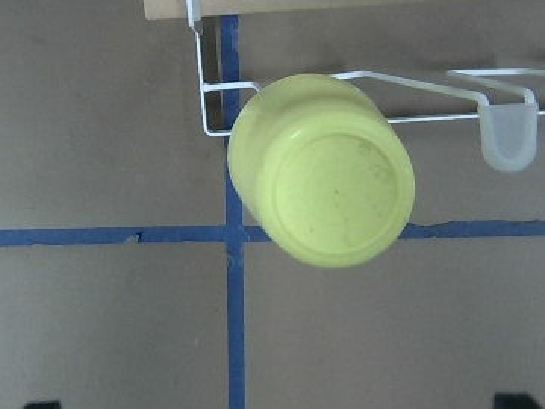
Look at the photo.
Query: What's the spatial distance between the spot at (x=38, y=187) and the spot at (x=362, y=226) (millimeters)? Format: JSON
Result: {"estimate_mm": 225}
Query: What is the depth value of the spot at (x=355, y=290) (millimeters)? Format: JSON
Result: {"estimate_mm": 427}
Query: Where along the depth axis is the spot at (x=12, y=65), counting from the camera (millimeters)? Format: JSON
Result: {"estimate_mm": 387}
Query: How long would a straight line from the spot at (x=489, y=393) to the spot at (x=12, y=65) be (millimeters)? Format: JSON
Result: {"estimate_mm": 343}
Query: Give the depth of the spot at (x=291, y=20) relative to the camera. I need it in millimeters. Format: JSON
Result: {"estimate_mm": 392}
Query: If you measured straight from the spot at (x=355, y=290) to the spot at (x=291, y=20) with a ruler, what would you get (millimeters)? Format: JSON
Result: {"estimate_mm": 162}
